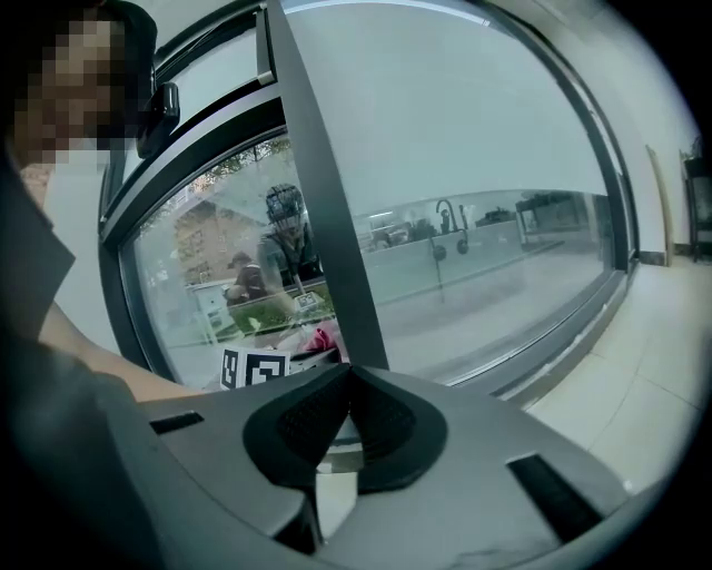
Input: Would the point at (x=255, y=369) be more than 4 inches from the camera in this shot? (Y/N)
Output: Y
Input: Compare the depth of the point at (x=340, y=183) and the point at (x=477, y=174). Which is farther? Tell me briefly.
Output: the point at (x=477, y=174)
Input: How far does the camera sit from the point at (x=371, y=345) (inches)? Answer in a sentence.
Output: The point at (x=371, y=345) sits about 10.2 inches away.
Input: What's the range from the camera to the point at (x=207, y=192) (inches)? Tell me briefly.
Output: Approximately 14.1 inches.
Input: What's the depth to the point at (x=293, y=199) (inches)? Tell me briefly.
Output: Approximately 14.8 inches.
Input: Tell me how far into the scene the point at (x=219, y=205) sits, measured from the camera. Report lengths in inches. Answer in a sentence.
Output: Its depth is about 14.8 inches.
